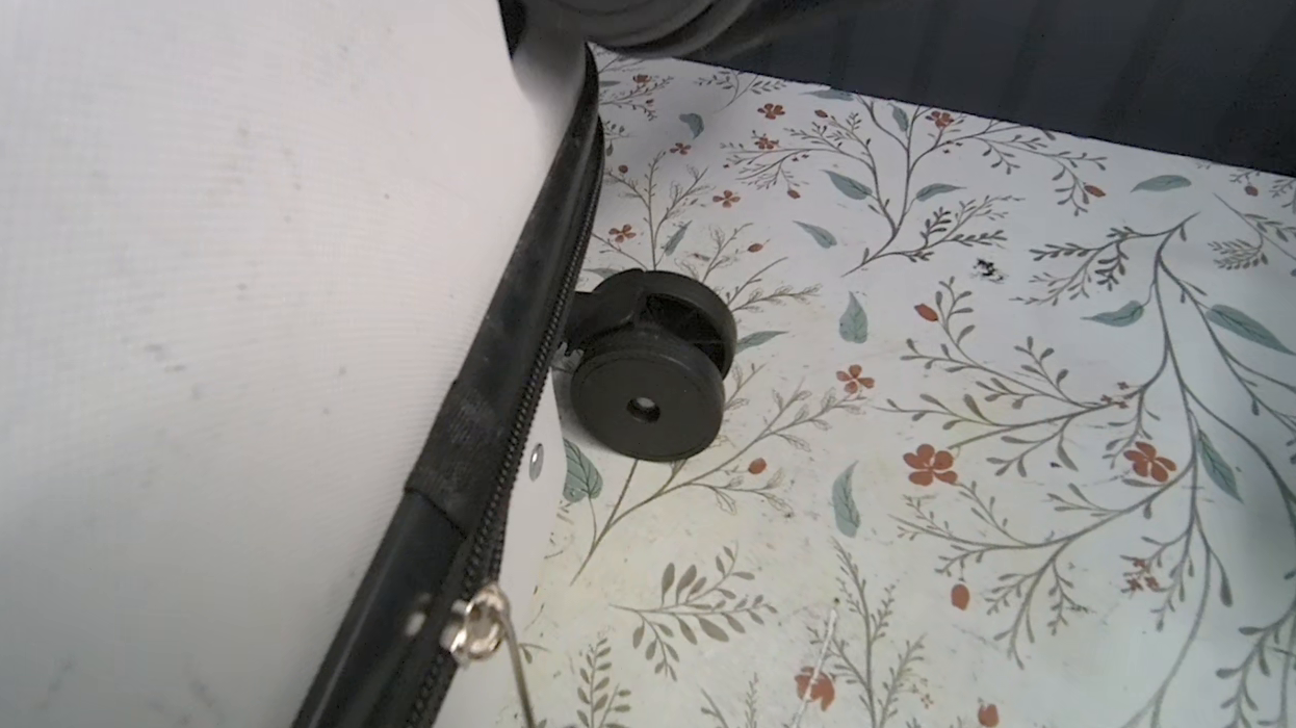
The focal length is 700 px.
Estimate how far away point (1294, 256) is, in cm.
31.9
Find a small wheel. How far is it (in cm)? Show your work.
Pixel: (647, 394)
Edges: (575, 371), (721, 416)
Size in pixels = sqrt((721 - 575)**2 + (416 - 371)**2) = 153 px
Physical size ~ 5.5 cm
Distance from the camera = focal length * physical size / size in pixels = 700 * 5.5 / 153 = 25.2 cm
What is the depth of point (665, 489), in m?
0.272
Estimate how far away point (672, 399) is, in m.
0.254
